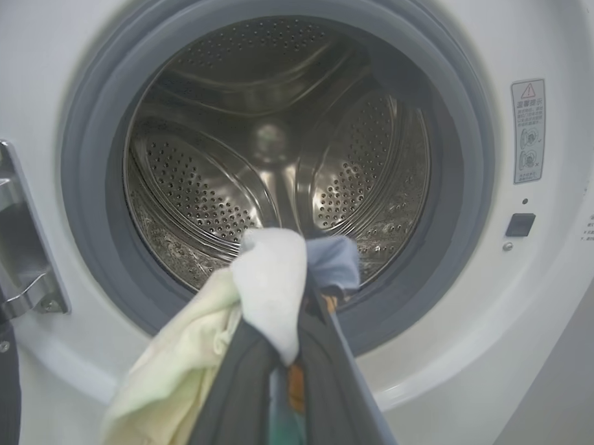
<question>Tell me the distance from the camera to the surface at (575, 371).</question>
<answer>26.6 inches.</answer>
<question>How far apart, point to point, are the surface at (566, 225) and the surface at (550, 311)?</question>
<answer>3.7 inches.</answer>
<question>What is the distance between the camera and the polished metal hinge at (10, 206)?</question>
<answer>7.2 inches.</answer>
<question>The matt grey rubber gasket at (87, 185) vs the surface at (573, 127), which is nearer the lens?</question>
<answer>The matt grey rubber gasket at (87, 185).</answer>
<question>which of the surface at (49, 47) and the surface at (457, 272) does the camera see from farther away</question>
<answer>The surface at (457, 272).</answer>
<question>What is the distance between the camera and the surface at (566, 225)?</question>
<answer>10.3 inches.</answer>
